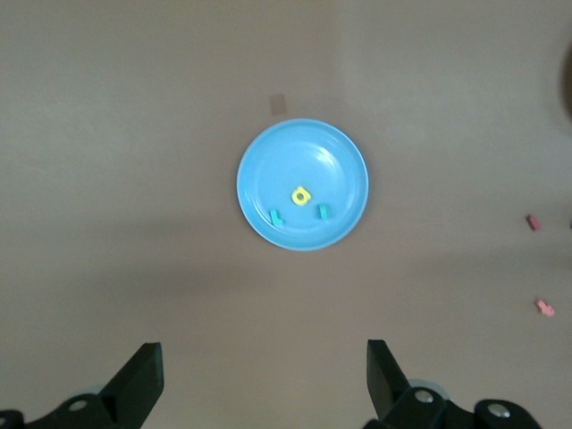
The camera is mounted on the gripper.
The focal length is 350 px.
the blue plate depth (from camera): 21.1 inches
width of the blue plate: 7.8 inches
